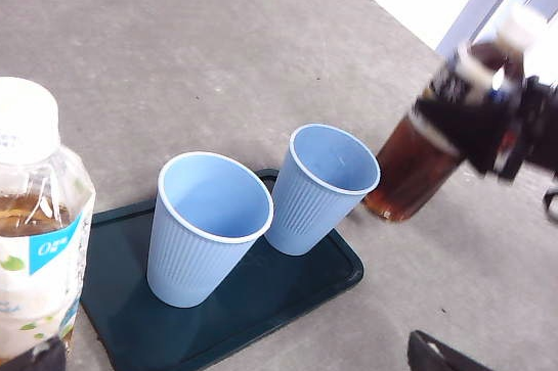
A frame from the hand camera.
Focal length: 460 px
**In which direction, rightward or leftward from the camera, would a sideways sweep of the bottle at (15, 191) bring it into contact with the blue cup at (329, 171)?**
rightward

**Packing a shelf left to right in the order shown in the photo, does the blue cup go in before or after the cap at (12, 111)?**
after

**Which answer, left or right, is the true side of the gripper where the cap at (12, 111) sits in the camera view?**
left

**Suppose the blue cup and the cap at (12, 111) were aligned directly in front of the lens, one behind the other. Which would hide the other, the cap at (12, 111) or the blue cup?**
the cap

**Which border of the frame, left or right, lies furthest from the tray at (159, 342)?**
right

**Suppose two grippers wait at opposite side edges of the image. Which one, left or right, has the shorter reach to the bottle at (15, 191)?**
left

